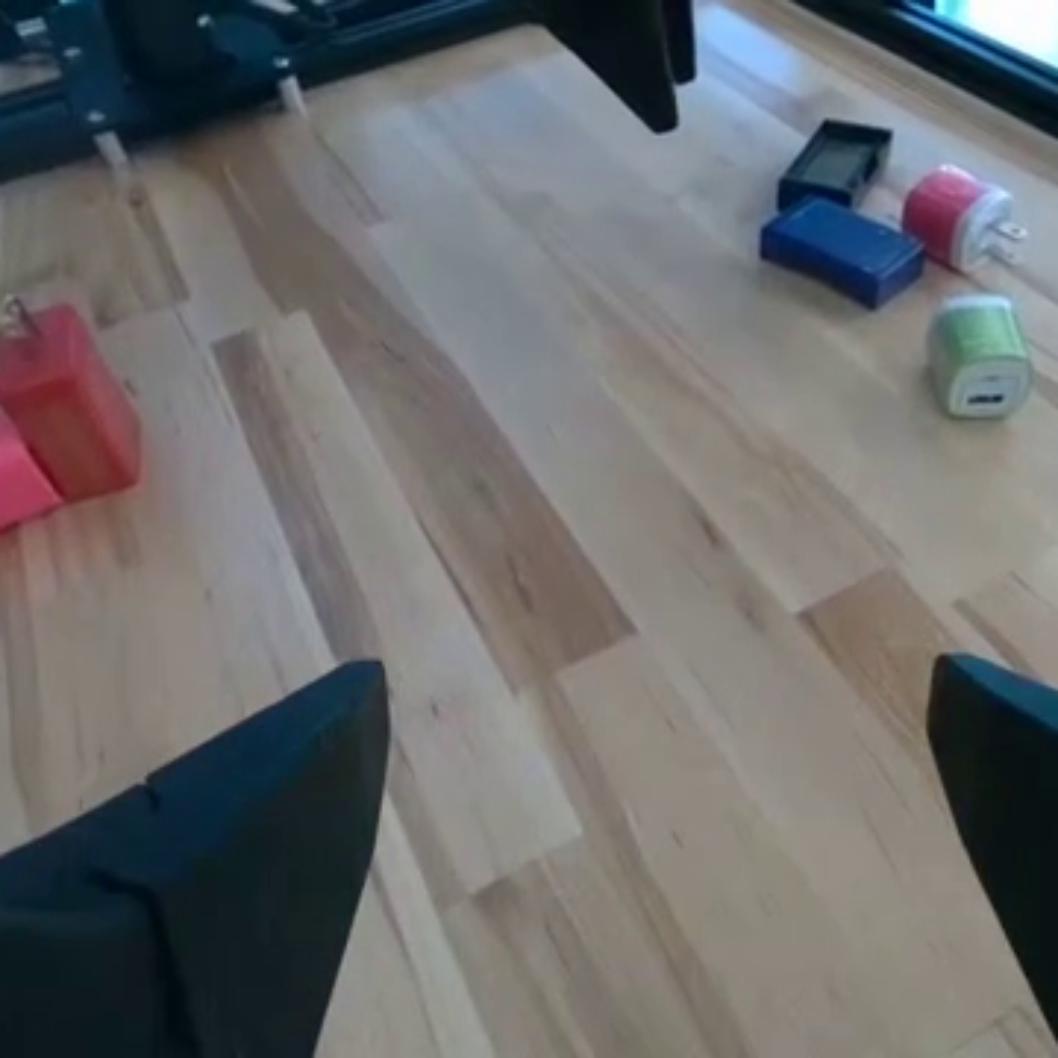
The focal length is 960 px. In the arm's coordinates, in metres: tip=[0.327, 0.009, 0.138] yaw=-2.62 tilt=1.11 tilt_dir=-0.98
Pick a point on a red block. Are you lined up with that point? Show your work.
Red block: pixel (57, 386)
Where the gripper would land if lowered straight down: (733, 1041)
Offset right in the image ≈ -0.209 m
Offset up in the image ≈ 0.194 m
Image right, in the arm's axes = (cos(yaw), sin(yaw)) = (cos(-2.62), sin(-2.62)) = (-0.867, -0.498)
Image up, in the arm's axes = (-sin(yaw), cos(yaw)) = (0.498, -0.867)
Move = offset right × image right + offset up × image up = -0.209 × (-0.867, -0.498) + 0.194 × (0.498, -0.867) = (0.278, -0.064) m
Goal = tip + move = (0.327, 0.009) + (0.278, -0.064) = (0.605, -0.055) m
Distance to move = √(0.278² + (-0.064)²) = 0.285 m
Lined up (within 0.02 m)? 0.285 ≥ 0.02, so no
